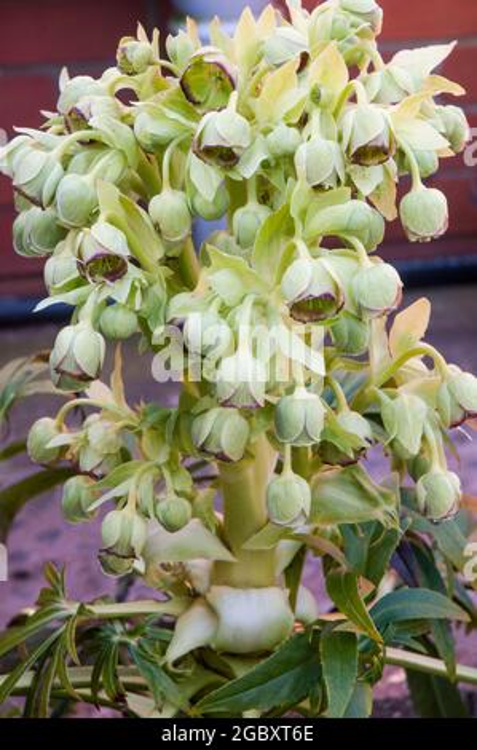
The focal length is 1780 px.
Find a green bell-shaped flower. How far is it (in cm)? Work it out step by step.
Position in the image: (348, 224)
Opposite edges: (307, 221), (383, 225)
Apparent span = √((383 − 307)² + (225 − 221)²) = 76 px
True span ≈ 2.5 cm
Distance from the camera = focal length × true span / apparent span = 1780 × 2.5 / 76 = 58.6 cm
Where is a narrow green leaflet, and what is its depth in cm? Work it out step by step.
Position in the image: (270, 682)
Opposite edges: (204, 714), (318, 658)
Apparent span = √((318 − 204)² + (714 − 658)²) = 127 px
True span ≈ 4.4 cm
Distance from the camera = focal length × true span / apparent span = 1780 × 4.4 / 127 = 61.7 cm
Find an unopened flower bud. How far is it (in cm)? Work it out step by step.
Position in the image: (77, 356)
Opposite edges: (64, 390), (88, 324)
Apparent span = √((88 − 64)² + (390 − 324)²) = 70 px
True span ≈ 2.2 cm
Distance from the camera = focal length × true span / apparent span = 1780 × 2.2 / 70 = 55.9 cm
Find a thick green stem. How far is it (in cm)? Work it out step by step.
Position in the image: (246, 517)
Opposite edges: (243, 586), (260, 436)
Apparent span = √((260 − 243)² + (586 − 436)²) = 151 px
True span ≈ 5.6 cm
Distance from the camera = focal length × true span / apparent span = 1780 × 5.6 / 151 = 66.0 cm
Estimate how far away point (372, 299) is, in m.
0.556
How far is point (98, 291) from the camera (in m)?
0.576
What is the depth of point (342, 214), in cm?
57.0
